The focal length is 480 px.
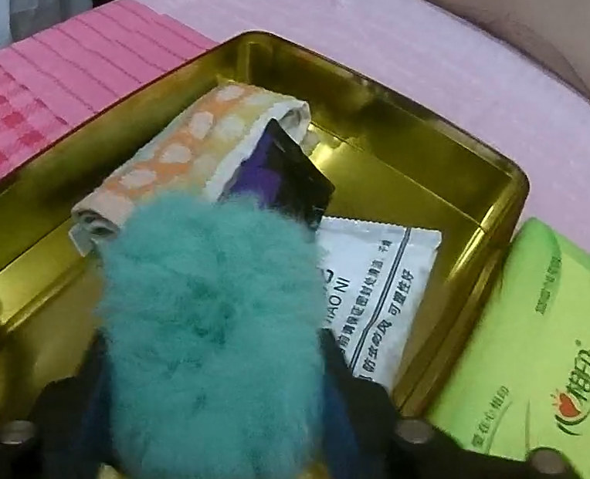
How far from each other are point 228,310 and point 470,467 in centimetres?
6.4

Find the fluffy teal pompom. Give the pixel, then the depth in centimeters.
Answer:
(208, 336), 10.6 centimeters

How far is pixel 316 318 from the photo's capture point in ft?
0.38

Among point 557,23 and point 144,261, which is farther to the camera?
point 557,23

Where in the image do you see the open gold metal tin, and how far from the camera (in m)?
(486, 190), 0.230 m

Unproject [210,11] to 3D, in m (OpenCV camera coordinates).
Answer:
(-0.066, -0.191, 0.361)

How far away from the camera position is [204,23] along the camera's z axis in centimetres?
34.8

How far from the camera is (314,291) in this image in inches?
4.82

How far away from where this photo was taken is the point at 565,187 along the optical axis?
28.5cm

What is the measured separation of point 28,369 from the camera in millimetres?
171

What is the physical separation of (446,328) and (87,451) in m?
0.16

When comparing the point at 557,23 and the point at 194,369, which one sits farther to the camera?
the point at 557,23

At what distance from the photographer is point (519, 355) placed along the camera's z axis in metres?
0.14

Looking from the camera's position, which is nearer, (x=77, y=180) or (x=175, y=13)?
(x=77, y=180)

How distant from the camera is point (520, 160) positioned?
294 mm

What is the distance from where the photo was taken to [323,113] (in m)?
0.27

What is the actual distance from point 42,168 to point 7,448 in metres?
0.15

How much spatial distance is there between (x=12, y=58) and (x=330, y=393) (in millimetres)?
342

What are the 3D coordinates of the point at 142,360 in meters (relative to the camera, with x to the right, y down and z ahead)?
(-0.034, 0.028, 0.102)
